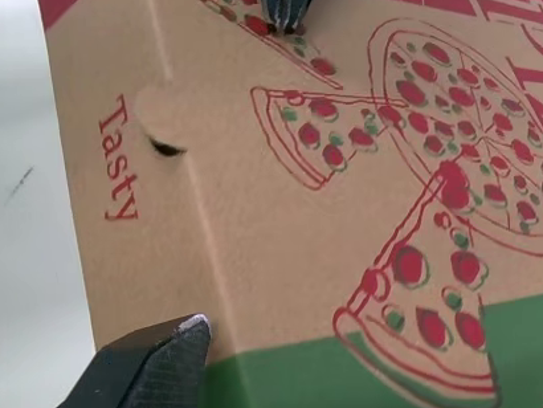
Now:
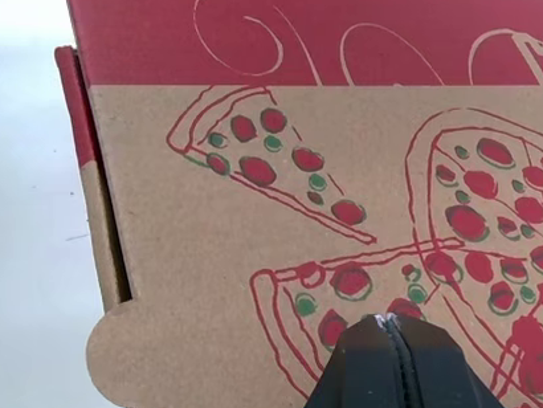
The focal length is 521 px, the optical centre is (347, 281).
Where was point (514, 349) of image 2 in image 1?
[440, 178]
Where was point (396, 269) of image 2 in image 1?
[357, 109]
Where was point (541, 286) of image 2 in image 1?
[463, 145]
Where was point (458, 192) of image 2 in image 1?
[406, 73]
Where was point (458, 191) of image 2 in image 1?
[406, 72]
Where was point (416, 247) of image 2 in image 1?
[372, 99]
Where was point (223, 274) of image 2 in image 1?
[231, 82]
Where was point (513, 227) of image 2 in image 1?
[446, 104]
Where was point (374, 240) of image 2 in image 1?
[341, 88]
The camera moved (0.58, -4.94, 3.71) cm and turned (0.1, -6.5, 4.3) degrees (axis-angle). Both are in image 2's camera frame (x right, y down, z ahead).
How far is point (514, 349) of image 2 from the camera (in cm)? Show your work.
Same point in image 1: (440, 178)
Lens distortion: small
With the camera's turn undone = (440, 178) rotated by (-0.1, 6.5, -4.3) degrees = (494, 167)
Parallax in y = 167 - 349 = -182 px
Pixels from centre = 167 - 281 = -114 px
Depth = (focal length × move down - pixels from centre × move ahead) / parallax = (521 × (-4.94) - (-114) × 3.71) / (-182) = (-2573.74 - (-422.94)) / (-182) = -2150.8 / (-182) = 11.8 cm
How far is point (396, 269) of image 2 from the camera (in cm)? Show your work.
Same point in image 1: (357, 109)
Lens distortion: small
With the camera's turn undone = (357, 109) rotated by (-0.1, 6.5, -4.3) degrees = (403, 106)
Parallax in y = 106 - 269 = -163 px
Pixels from centre = 106 - 281 = -175 px
Depth = (focal length × move down - pixels from centre × move ahead) / parallax = (521 × (-4.94) - (-175) × 3.71) / (-163) = (-2573.74 - (-649.25)) / (-163) = -1924.49 / (-163) = 11.8 cm
